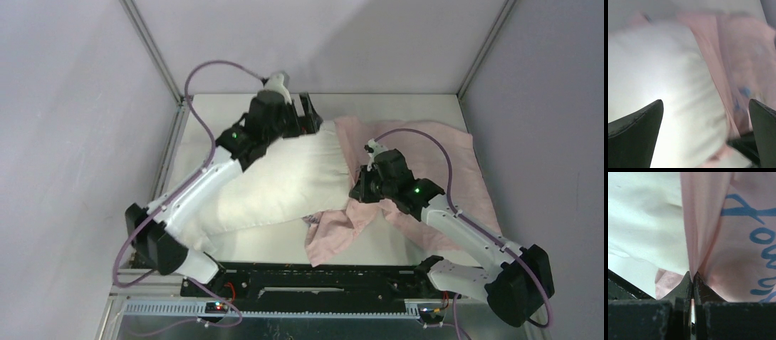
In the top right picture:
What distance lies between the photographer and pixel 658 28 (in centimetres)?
27.2

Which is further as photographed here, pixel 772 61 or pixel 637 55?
pixel 772 61

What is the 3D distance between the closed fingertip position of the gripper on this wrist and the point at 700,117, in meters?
0.126

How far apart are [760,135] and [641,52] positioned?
21.9cm

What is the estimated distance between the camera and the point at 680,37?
27.5 centimetres

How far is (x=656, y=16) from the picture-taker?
0.444 meters

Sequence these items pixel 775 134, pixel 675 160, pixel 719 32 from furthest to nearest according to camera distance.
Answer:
pixel 719 32
pixel 675 160
pixel 775 134

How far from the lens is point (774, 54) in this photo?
2.117 ft

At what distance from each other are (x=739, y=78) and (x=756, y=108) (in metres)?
0.428

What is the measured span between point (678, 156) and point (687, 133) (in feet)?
0.125

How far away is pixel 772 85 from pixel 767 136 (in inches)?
22.80

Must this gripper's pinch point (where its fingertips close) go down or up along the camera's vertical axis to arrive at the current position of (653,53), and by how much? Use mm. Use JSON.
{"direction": "up", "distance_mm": 69}

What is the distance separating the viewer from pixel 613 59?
0.252m

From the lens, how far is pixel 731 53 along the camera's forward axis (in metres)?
0.541

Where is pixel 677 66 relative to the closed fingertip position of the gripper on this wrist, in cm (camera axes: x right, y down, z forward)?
(-3.8, -4.8, 11.5)

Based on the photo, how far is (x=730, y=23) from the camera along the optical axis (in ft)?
1.845

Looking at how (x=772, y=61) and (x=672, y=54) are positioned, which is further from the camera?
(x=772, y=61)

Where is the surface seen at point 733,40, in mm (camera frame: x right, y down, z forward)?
(156, -162, 551)

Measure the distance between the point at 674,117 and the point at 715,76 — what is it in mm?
107

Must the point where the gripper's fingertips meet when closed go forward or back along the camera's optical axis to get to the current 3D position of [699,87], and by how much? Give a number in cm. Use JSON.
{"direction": "forward", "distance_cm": 12.2}

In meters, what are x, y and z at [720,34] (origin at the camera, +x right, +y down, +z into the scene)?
(0.101, -0.177, 0.525)

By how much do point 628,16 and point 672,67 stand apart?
0.822 ft

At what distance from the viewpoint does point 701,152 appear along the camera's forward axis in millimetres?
262

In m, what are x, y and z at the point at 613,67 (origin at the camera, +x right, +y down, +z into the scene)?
(-0.121, -0.025, 0.249)

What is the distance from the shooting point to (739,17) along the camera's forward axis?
592 millimetres

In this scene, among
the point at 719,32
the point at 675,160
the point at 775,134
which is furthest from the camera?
the point at 719,32
